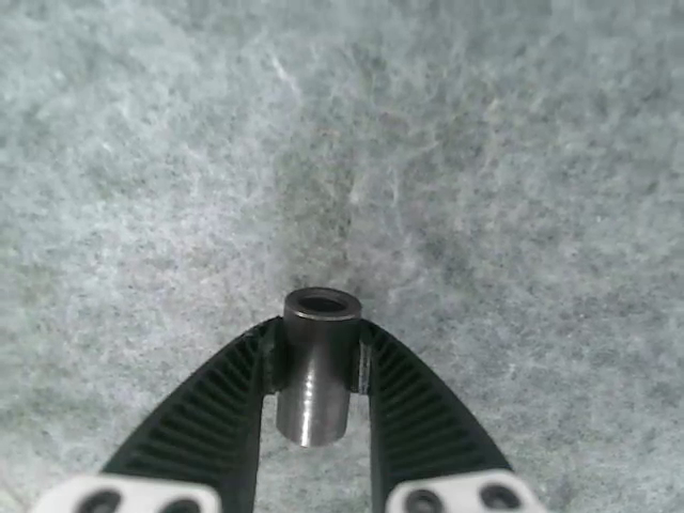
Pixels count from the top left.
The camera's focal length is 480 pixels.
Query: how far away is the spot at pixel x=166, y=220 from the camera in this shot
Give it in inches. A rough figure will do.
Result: ~5 in
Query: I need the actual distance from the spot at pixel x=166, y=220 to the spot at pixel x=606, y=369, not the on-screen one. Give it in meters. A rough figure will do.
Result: ~0.13 m
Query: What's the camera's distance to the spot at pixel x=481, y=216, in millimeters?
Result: ~125 mm
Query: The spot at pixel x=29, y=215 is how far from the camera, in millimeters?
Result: ~129 mm
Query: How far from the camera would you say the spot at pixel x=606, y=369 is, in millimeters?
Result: ~141 mm
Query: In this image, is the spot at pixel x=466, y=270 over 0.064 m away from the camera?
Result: yes
